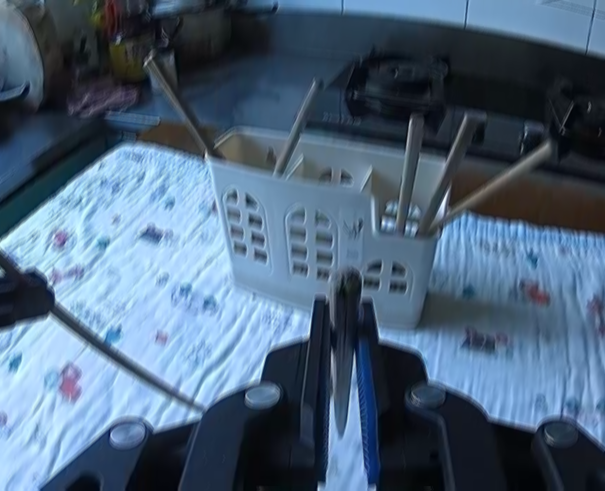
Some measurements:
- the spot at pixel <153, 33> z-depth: 37 in
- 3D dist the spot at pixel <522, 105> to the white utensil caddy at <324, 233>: 29 in
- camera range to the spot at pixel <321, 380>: 3 in
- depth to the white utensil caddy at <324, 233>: 13 in
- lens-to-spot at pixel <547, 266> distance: 17 in
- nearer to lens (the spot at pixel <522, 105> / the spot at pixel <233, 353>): the spot at pixel <233, 353>
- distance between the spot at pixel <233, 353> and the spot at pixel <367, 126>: 20 in
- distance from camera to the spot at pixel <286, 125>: 29 in
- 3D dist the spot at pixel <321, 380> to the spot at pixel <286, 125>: 28 in
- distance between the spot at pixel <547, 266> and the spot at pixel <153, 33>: 39 in
